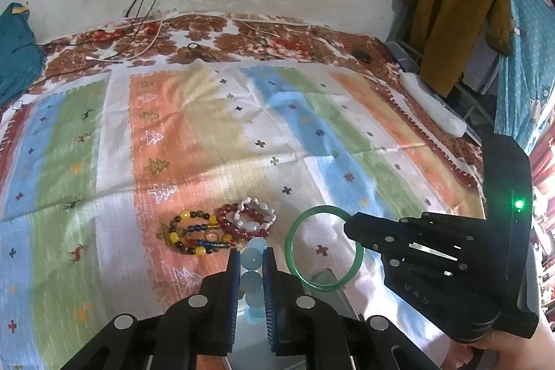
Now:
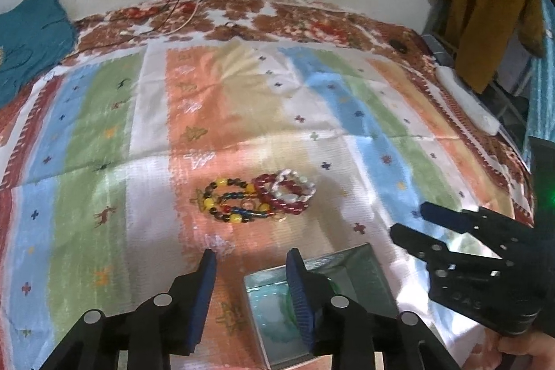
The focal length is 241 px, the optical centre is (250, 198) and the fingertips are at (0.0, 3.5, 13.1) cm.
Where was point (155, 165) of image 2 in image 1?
[121, 201]
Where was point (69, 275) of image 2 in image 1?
[51, 313]
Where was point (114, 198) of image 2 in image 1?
[85, 236]
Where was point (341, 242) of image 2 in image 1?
[304, 266]
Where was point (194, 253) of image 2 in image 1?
[163, 287]
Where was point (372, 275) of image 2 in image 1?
[336, 298]
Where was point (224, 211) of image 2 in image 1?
[189, 244]
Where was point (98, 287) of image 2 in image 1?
[79, 324]
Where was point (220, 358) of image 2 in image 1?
out of view
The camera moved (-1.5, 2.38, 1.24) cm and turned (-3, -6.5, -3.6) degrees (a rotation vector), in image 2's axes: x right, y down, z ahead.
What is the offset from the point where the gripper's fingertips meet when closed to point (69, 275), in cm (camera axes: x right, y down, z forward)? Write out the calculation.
In image 1: (51, 313)
Lens distortion: too large to triangulate
Estimated depth ≈ 21.7 cm
Right of the camera ≈ -21.8 cm
Down from the camera ≈ 9.3 cm
Offset = (right, down, depth) − fingertips = (-21.8, 9.3, 21.7) − (0.0, 3.5, 13.1) = (-21.8, 5.8, 8.6) cm
Would the fingertips close on that exact spot? no
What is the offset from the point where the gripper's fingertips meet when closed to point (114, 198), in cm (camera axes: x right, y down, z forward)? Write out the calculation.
In image 1: (85, 236)
Lens distortion: too large to triangulate
Estimated depth ≈ 28.1 cm
Right of the camera ≈ -18.0 cm
Down from the camera ≈ 0.1 cm
Offset = (right, down, depth) − fingertips = (-18.0, 0.1, 28.1) − (0.0, 3.5, 13.1) = (-18.0, -3.4, 15.0) cm
Would the fingertips close on that exact spot? no
